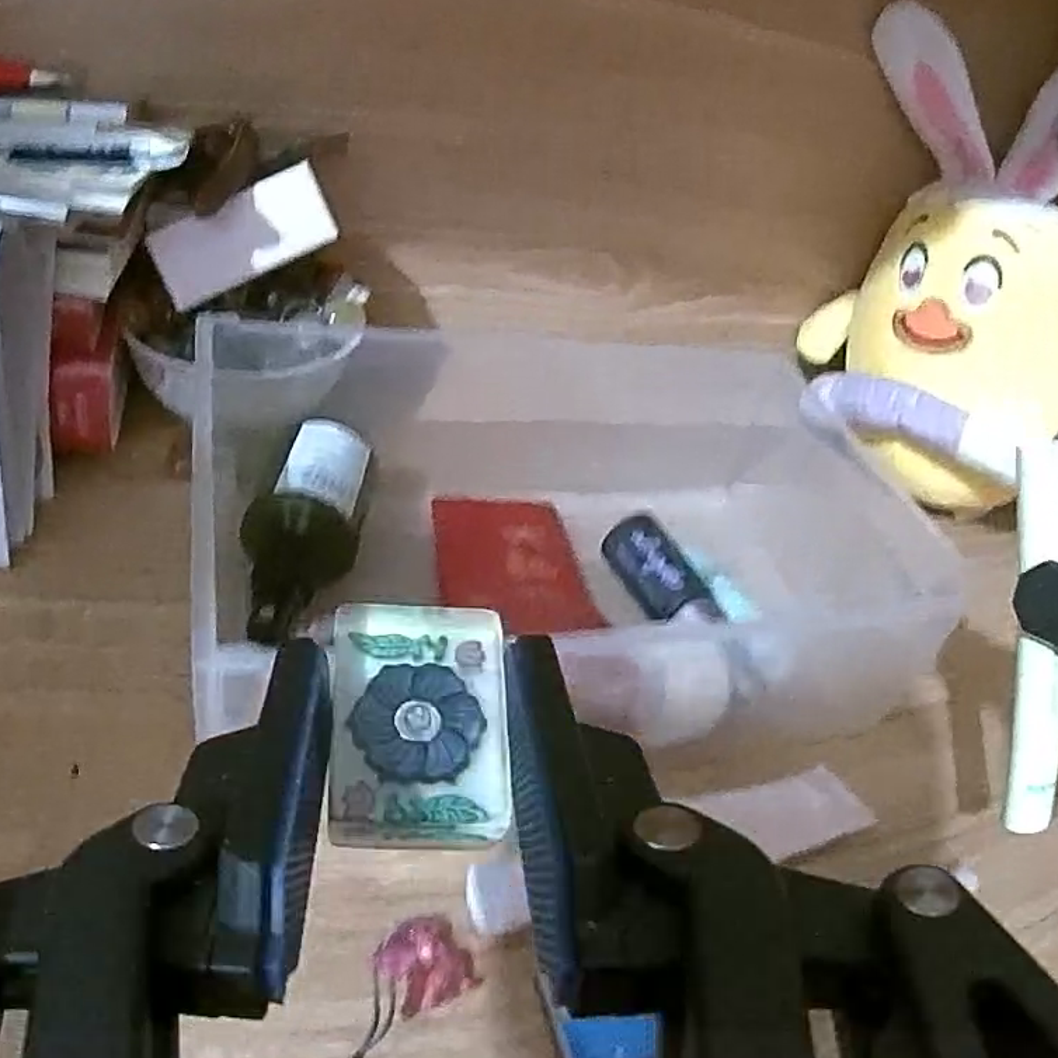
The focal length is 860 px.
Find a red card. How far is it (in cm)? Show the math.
Position in the image: (515, 561)
Opposite edges: (434, 566), (580, 566)
Apparent size = 580 - 434 = 146 px
Actual size ≈ 5.7 cm
Depth = focal length * actual size / apparent size = 860 * 5.7 / 146 = 33.6 cm
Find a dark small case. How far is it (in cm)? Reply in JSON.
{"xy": [655, 573], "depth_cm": 31.2}
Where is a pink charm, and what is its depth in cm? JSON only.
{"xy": [421, 959], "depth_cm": 20.0}
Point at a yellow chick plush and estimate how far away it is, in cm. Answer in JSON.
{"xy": [968, 355], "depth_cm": 36.4}
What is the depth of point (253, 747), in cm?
9.1
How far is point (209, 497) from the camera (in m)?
0.23
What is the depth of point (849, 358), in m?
0.45
